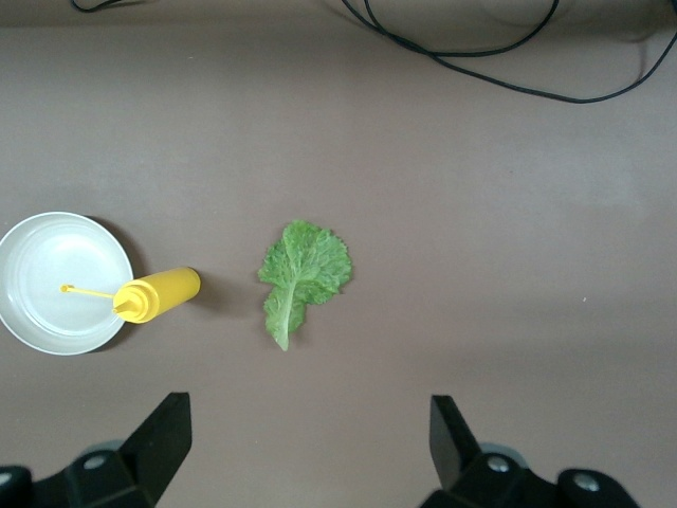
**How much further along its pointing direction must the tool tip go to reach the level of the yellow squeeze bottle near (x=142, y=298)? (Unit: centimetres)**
Looks like 26.5 cm.

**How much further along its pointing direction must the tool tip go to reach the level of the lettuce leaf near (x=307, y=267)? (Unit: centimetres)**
Looks like 39.7 cm.

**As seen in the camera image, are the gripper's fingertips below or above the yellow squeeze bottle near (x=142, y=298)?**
In the camera image, the gripper's fingertips are below the yellow squeeze bottle near (x=142, y=298).

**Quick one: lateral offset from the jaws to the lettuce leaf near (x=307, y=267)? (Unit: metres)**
0.031 m to the left.

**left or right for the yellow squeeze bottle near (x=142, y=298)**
For the yellow squeeze bottle near (x=142, y=298), it's left.

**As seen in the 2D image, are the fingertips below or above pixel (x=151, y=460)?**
The fingertips appear above pixel (x=151, y=460) in the 2D image.

